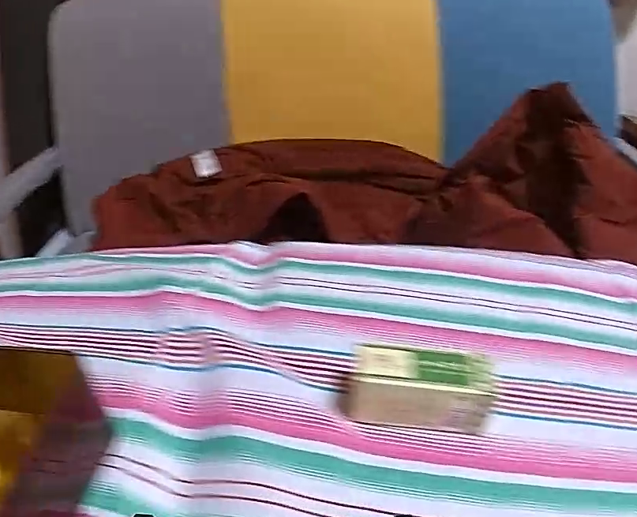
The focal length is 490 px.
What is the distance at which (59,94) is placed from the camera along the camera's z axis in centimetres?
87.2

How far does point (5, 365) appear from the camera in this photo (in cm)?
22.5

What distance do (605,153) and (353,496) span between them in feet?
2.180

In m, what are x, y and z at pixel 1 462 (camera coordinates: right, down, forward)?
(-0.176, 0.103, 0.208)

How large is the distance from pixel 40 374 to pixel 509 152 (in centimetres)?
71.3

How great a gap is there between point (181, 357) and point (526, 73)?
82.3 cm

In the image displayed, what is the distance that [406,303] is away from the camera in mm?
329

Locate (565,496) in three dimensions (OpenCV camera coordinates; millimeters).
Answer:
(125, 106, 194)

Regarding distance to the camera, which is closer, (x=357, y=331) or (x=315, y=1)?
(x=357, y=331)

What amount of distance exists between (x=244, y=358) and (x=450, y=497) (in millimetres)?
137

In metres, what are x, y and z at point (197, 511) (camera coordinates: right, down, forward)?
(-0.055, 0.113, 0.193)

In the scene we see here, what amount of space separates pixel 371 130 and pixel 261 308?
61.4 cm

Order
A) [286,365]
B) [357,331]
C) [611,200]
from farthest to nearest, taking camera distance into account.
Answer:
[611,200] > [357,331] > [286,365]

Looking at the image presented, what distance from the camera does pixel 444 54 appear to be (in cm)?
81.0

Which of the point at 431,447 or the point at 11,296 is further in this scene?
the point at 11,296

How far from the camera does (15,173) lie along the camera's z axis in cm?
80.7

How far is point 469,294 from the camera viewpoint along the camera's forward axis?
0.339m

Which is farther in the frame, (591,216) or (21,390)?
(591,216)

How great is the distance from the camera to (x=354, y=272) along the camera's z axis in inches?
14.28

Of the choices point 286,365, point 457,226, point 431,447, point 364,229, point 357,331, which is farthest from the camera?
point 364,229

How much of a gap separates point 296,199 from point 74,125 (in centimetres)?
52.7

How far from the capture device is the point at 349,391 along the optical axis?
254 mm

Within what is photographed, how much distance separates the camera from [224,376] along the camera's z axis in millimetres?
260
